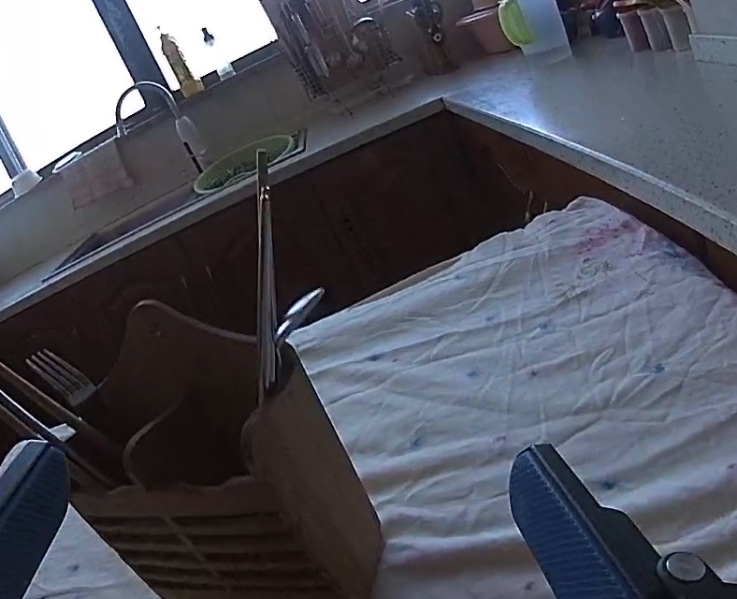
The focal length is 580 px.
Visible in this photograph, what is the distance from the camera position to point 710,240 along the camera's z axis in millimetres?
421

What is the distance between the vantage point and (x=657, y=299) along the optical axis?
41.2 cm

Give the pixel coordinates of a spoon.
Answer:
(299, 313)

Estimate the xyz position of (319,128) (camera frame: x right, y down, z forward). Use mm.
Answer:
(-130, -477, 1563)

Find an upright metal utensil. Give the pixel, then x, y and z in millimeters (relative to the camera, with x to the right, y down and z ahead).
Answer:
(265, 280), at (-44, -8, 243)

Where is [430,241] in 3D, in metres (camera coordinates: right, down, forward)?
(0.152, -0.138, 1.396)

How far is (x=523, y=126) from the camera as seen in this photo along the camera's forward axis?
78.6 centimetres

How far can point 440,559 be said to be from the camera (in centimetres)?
29.8

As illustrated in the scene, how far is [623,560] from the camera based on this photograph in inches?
3.01

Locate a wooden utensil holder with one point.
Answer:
[255, 523]

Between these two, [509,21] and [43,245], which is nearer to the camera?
[509,21]

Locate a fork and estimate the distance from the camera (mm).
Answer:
(59, 373), 314 mm

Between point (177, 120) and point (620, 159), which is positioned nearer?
point (620, 159)

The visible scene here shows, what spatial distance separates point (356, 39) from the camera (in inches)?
59.27

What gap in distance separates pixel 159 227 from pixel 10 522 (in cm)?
133.3

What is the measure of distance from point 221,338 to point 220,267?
113.4 centimetres

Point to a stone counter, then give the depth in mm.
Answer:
[695, 149], 480 mm

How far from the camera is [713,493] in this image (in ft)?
0.83

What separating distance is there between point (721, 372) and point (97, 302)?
141.1 cm

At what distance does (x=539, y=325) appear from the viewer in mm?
455

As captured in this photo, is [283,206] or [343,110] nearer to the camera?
[283,206]

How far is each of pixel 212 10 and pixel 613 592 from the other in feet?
6.80
